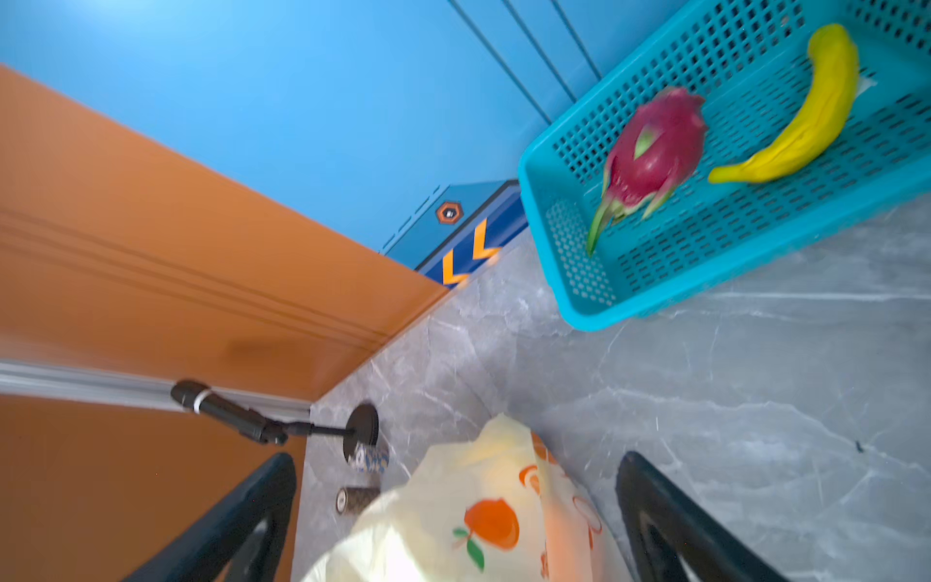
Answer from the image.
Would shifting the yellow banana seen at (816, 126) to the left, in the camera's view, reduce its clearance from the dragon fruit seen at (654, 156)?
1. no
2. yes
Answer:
2.
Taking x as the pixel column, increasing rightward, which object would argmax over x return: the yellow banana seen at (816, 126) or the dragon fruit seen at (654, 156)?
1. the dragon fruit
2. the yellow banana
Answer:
2.
